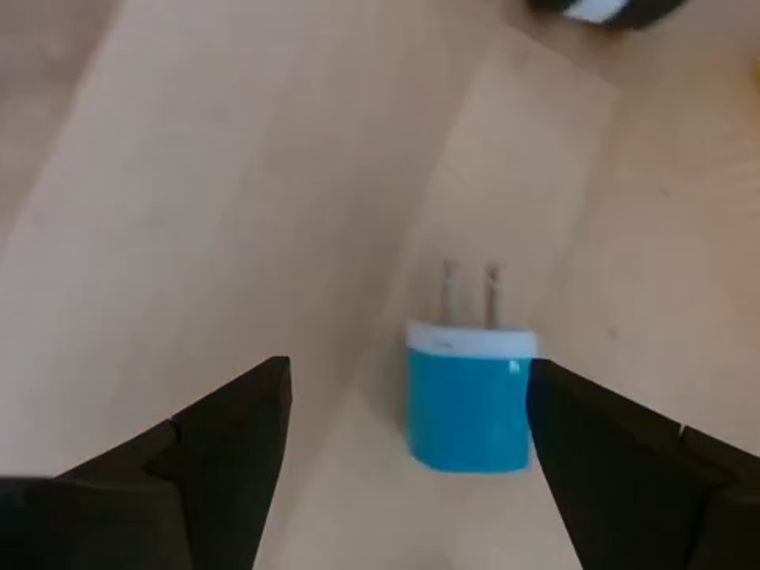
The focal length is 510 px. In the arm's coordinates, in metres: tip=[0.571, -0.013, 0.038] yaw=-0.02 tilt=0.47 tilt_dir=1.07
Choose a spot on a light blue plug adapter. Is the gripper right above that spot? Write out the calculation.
Light blue plug adapter: at (471, 401)
Where the gripper would land: (366, 365)
Offset right in the picture ≈ 0.018 m
Offset up in the picture ≈ -0.006 m
Picture right, in the arm's axes = (cos(yaw), sin(yaw)) = (cos(-0.02), sin(-0.02)) = (1.000, -0.020)
Picture up, in the arm's axes = (-sin(yaw), cos(yaw)) = (0.020, 1.000)
Move = offset right × picture right + offset up × picture up = 0.018 × (1.000, -0.020) + (-0.006) × (0.020, 1.000) = (0.018, -0.006) m
Target = tip + move = (0.571, -0.013) + (0.018, -0.006) = (0.589, -0.019) m
Length of the move = √(0.018² + (-0.006)²) = 0.019 m
Lined up (within 0.02 m)? 0.019 < 0.02, so yes
